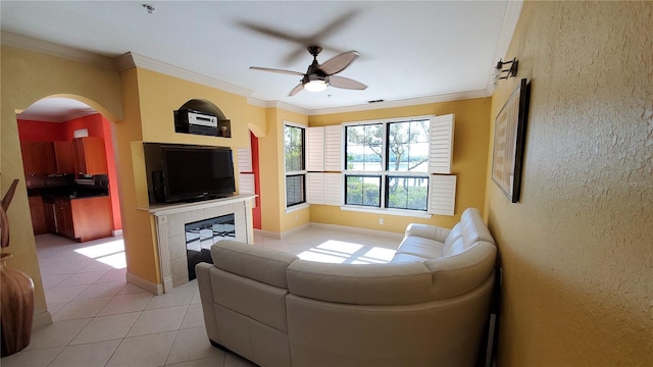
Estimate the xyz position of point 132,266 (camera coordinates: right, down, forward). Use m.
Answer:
(-2.28, 0.97, 2.74)

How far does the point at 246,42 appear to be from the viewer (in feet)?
6.64

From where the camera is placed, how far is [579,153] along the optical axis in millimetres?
665

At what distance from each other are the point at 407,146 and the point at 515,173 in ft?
9.96

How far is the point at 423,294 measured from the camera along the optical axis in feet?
3.97

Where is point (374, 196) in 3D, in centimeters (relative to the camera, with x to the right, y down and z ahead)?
(95, 25, 457)

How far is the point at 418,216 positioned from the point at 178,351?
3.68 metres

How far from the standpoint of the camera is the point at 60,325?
6.87 ft

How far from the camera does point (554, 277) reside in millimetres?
793

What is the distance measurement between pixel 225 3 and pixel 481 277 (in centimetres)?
233

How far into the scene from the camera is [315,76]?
2.07 meters

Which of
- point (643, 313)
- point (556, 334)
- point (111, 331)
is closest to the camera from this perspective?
point (643, 313)

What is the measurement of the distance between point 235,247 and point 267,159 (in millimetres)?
2901

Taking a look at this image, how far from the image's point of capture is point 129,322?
2135 mm

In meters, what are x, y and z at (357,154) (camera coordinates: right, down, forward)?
(0.62, -0.58, 4.63)

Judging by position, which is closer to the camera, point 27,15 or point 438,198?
point 27,15

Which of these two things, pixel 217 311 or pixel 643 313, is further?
pixel 217 311

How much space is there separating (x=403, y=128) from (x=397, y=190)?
3.68 ft

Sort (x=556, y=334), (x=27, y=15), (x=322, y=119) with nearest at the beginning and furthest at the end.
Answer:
1. (x=556, y=334)
2. (x=27, y=15)
3. (x=322, y=119)

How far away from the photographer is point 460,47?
7.06ft

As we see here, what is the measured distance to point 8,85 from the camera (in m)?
1.87

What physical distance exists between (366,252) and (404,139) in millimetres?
2099

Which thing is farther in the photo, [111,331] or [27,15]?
[111,331]
